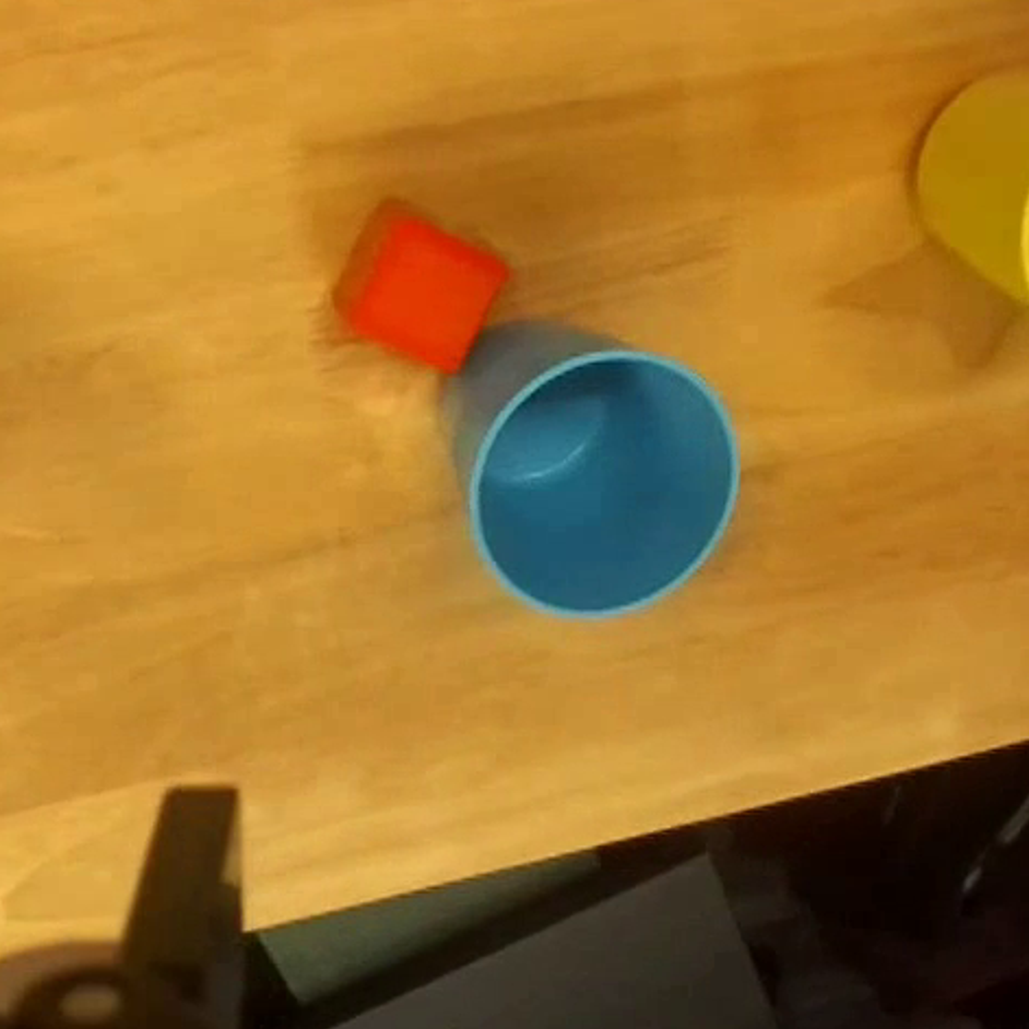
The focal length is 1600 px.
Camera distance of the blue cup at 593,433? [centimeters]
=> About 52.5 centimeters.
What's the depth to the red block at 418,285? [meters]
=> About 0.468 meters.
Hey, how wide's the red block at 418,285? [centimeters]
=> About 4.3 centimeters.
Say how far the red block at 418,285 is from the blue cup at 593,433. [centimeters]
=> About 9.0 centimeters.
